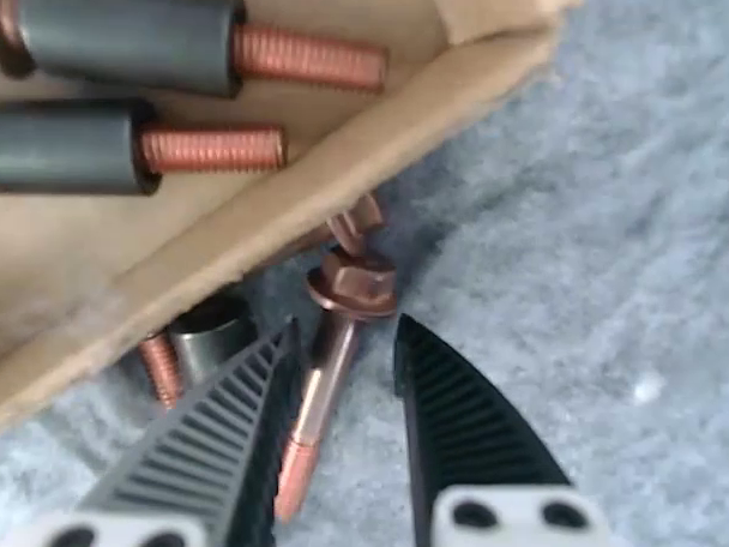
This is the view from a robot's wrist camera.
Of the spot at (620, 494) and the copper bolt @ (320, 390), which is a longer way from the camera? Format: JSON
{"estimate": "spot at (620, 494)"}

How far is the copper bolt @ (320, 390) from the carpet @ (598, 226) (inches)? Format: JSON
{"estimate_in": 3.0}

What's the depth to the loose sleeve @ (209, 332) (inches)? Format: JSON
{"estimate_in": 4.8}

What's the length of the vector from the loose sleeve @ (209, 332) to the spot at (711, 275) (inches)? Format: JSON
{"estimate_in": 4.7}

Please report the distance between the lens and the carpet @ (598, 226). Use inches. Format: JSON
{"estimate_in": 5.1}

